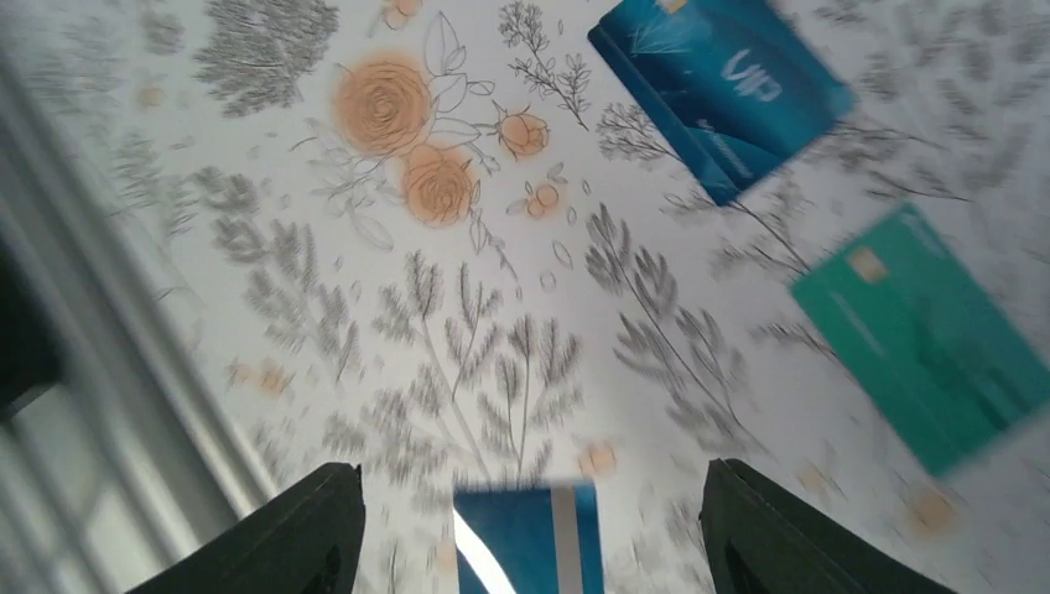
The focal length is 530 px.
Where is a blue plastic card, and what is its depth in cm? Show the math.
Location: (528, 537)
Edge pixels: (455, 542), (599, 537)
Span in the image = sqrt((599 - 455)**2 + (542 - 537)**2) = 144 px
Physical span ~ 5.4 cm
Distance = focal length * physical span / span in the image = 530 * 5.4 / 144 = 19.9 cm
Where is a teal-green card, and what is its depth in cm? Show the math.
Location: (924, 335)
Edge pixels: (849, 242), (998, 434)
Span in the image = sqrt((998 - 849)**2 + (434 - 242)**2) = 243 px
Physical span ~ 8.2 cm
Distance = focal length * physical span / span in the image = 530 * 8.2 / 243 = 17.9 cm
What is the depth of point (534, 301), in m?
0.20
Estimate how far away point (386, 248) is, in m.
0.21
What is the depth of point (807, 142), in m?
0.19
